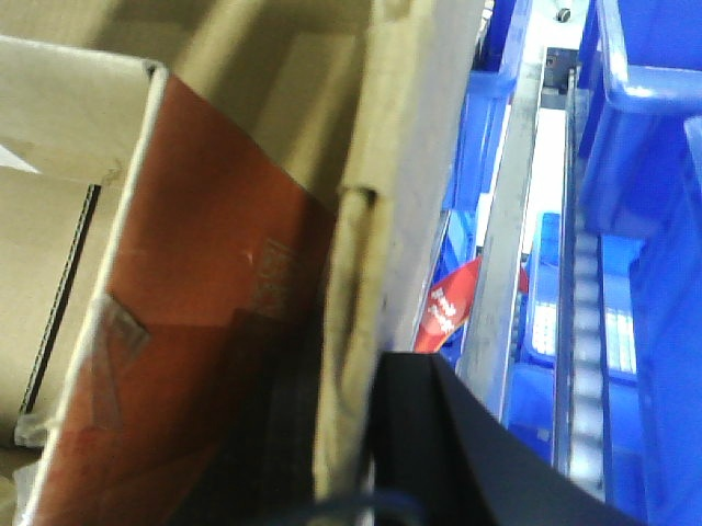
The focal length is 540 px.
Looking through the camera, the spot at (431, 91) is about 102 mm away.
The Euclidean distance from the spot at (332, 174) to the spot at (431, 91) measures 172 mm.
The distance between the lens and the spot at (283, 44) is 307 mm.
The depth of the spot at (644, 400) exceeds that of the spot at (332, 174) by 148 mm.
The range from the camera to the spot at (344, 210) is 76 mm.
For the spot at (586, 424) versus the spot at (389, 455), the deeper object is the spot at (586, 424).
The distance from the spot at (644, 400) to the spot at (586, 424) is 47 mm.
